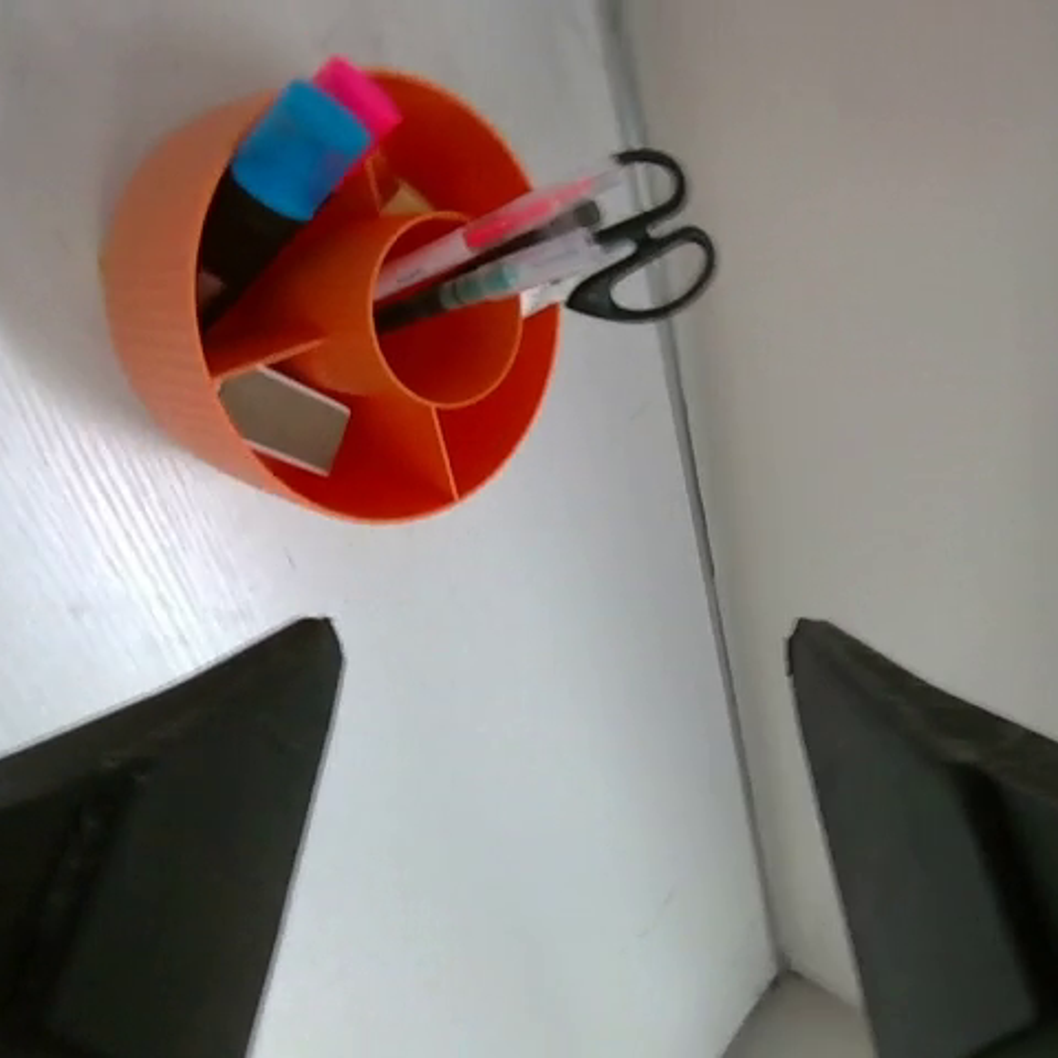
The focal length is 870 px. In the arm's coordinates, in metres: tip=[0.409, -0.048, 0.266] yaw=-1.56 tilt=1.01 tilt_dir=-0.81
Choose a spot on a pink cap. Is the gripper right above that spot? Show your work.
Pink cap: pixel (338, 78)
Where the gripper would land: (56, 467)
Offset right in the picture ~ 0.053 m
Offset up in the picture ~ 0.118 m
Picture right, in the arm's axes = (cos(yaw), sin(yaw)) = (cos(-1.56), sin(-1.56)) = (0.011, -1.000)
Picture up, in the arm's axes = (-sin(yaw), cos(yaw)) = (1.000, 0.011)
Move = offset right * picture right + offset up * picture up = 0.053 * (0.011, -1.000) + 0.118 * (1.000, 0.011) = (0.119, -0.052) m
Target = tip + move = (0.409, -0.048) + (0.119, -0.052) = (0.528, -0.100) m
Length of the move = sqrt(0.119**2 + (-0.052)**2) = 0.130 m
Lined up (within 0.02 m)? 0.130 >= 0.02, so no
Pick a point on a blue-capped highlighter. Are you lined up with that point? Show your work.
Blue-capped highlighter: pixel (305, 144)
Where the gripper would land: (56, 467)
Offset right in the picture ~ 0.043 m
Offset up in the picture ~ 0.100 m
Picture right, in the arm's axes = (cos(yaw), sin(yaw)) = (cos(-1.56), sin(-1.56)) = (0.011, -1.000)
Picture up, in the arm's axes = (-sin(yaw), cos(yaw)) = (1.000, 0.011)
Move = offset right * picture right + offset up * picture up = 0.043 * (0.011, -1.000) + 0.100 * (1.000, 0.011) = (0.100, -0.042) m
Target = tip + move = (0.409, -0.048) + (0.100, -0.042) = (0.509, -0.090) m
Length of the move = sqrt(0.100**2 + (-0.042)**2) = 0.108 m
Lined up (within 0.02 m)? 0.108 >= 0.02, so no
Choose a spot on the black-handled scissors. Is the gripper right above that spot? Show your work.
Black-handled scissors: pixel (594, 296)
Where the gripper would land: (56, 467)
Offset right in the picture ~ 0.158 m
Offset up in the picture ~ 0.057 m
Picture right, in the arm's axes = (cos(yaw), sin(yaw)) = (cos(-1.56), sin(-1.56)) = (0.011, -1.000)
Picture up, in the arm's axes = (-sin(yaw), cos(yaw)) = (1.000, 0.011)
Move = offset right * picture right + offset up * picture up = 0.158 * (0.011, -1.000) + 0.057 * (1.000, 0.011) = (0.059, -0.157) m
Target = tip + move = (0.409, -0.048) + (0.059, -0.157) = (0.468, -0.205) m
Length of the move = sqrt(0.059**2 + (-0.157)**2) = 0.168 m
Lined up (within 0.02 m)? 0.168 >= 0.02, so no
